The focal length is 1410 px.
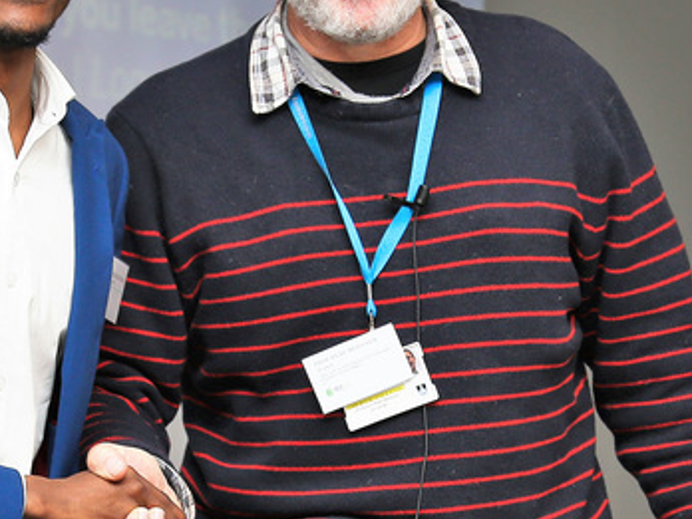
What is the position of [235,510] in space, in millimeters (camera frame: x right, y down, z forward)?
(-137, 312, 1755)

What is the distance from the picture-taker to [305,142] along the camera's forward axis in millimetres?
1843

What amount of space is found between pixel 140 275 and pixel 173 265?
0.05 meters

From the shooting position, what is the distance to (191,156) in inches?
72.4

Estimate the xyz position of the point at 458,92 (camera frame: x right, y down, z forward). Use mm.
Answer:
(146, -220, 1896)

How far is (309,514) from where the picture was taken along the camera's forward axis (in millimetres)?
1730

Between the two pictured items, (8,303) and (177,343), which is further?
(177,343)

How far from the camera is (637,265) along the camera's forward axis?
1888 millimetres

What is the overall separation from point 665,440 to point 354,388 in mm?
454

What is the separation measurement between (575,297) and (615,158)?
0.64 feet

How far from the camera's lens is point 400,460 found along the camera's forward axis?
5.72ft

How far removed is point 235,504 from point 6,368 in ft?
1.34

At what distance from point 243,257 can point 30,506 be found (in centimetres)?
52

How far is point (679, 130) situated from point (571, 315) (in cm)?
277

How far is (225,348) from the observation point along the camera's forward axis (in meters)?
1.78

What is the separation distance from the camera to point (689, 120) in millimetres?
4551

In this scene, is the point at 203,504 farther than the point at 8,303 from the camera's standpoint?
Yes

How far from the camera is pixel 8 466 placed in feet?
4.67

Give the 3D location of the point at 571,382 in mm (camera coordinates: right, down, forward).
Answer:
(289, 160, 1883)

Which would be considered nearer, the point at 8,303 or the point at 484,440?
the point at 8,303

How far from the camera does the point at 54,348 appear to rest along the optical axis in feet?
5.02
